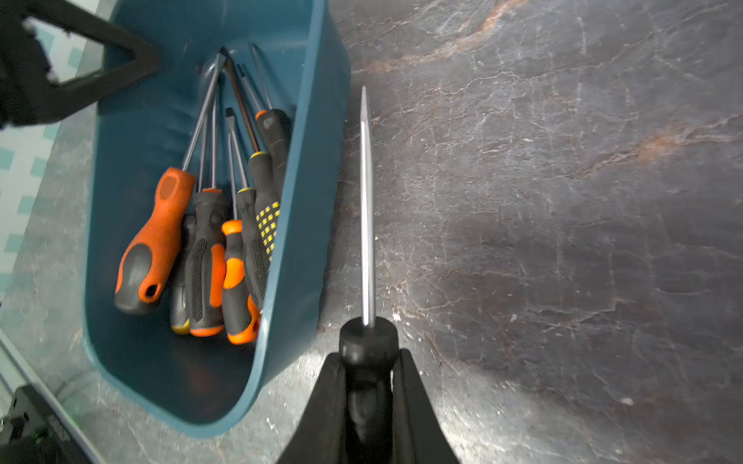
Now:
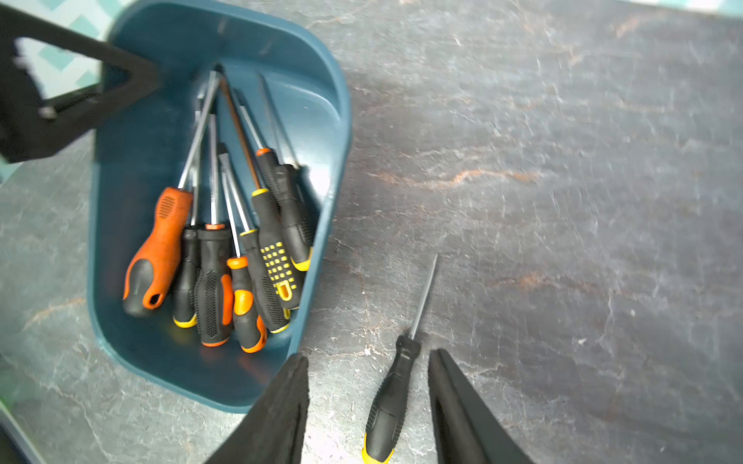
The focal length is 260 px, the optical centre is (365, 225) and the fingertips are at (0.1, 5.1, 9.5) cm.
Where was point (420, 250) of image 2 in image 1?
[447, 155]
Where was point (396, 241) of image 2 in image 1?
[408, 153]
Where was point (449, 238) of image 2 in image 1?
[491, 121]
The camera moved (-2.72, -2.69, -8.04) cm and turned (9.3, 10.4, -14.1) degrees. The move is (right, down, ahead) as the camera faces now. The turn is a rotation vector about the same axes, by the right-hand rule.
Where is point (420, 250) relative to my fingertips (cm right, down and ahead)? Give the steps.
Same point in image 1: (447, 155)
Lens distortion: small, but non-square pixels can throw off triangulation
Depth by eye ~ 25.6 cm
Right of the camera ~ 5.3 cm
Down from the camera ~ 2.3 cm
Offset = (right, down, depth) - fingertips = (5.3, 2.3, 25.6) - (0.1, 5.1, 9.5) = (5.2, -2.8, 16.1) cm
If I closed now, would that point be between the fingertips? no
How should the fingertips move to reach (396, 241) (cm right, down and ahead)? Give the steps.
Same point in image 1: (408, 153)
Lens distortion: small, but non-square pixels can throw off triangulation
Depth by eye ~ 26.3 cm
Right of the camera ~ 3.0 cm
Down from the camera ~ 1.5 cm
Offset = (right, down, depth) - fingertips = (3.0, 1.5, 26.3) - (0.1, 5.1, 9.5) = (2.9, -3.6, 16.8) cm
If I closed now, would that point be between the fingertips? no
